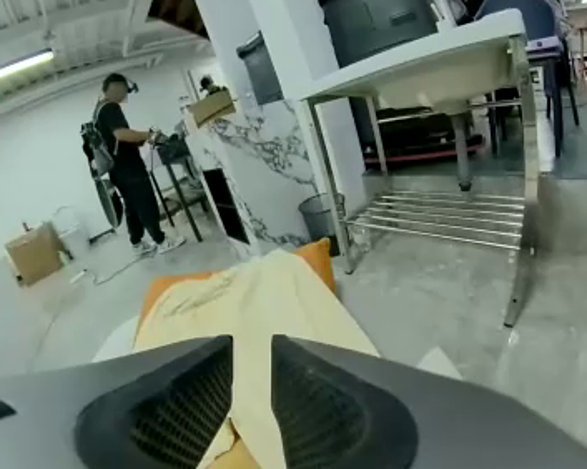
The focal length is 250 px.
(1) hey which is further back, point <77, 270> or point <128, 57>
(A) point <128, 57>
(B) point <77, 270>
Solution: (A) point <128, 57>
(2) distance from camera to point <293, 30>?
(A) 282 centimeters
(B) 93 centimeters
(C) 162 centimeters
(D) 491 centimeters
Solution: (B) 93 centimeters
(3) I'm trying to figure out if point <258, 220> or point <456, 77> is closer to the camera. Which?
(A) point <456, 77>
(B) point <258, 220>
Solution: (A) point <456, 77>
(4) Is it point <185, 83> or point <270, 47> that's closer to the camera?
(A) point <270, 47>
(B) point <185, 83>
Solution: (A) point <270, 47>
